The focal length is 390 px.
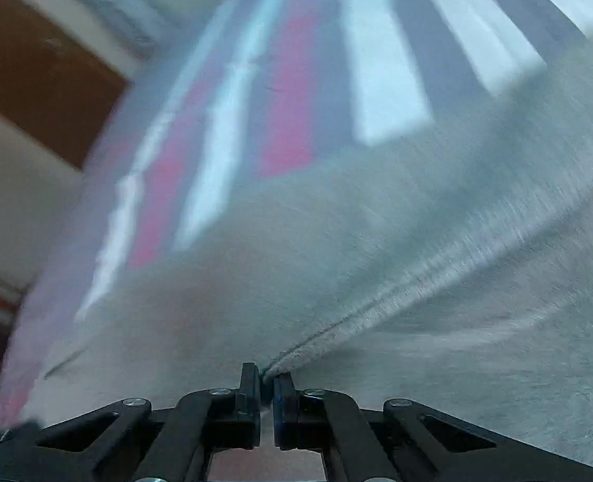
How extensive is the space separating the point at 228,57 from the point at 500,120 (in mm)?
529

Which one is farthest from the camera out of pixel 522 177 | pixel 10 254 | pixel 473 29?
pixel 10 254

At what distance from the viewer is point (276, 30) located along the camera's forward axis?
0.55m

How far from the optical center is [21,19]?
3.919 feet

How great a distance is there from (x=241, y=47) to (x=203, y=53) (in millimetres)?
191

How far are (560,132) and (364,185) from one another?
0.14m

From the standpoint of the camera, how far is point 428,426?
0.257ft

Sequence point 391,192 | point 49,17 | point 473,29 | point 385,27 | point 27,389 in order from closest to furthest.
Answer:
1. point 391,192
2. point 473,29
3. point 385,27
4. point 27,389
5. point 49,17

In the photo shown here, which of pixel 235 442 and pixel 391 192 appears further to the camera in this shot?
pixel 391 192

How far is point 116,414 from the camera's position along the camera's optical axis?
0.07 metres

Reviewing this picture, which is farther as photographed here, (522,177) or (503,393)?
(522,177)

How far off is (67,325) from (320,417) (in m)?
0.49

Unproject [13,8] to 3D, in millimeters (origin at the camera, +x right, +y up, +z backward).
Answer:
(-1200, 1083, -1140)

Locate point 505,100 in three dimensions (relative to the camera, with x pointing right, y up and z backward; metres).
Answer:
(0.141, 0.097, -0.224)

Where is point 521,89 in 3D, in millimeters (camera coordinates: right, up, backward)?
(155, 107, -221)

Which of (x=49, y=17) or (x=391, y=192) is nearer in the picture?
(x=391, y=192)

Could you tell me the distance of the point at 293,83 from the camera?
16.15 inches

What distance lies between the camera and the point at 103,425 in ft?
0.24

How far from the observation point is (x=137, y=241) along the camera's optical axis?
44.6 cm

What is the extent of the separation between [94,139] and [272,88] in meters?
1.76

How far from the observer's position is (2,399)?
20.08 inches

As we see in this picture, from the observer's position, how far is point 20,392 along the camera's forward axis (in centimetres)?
46.6

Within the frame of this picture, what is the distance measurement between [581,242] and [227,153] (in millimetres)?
349
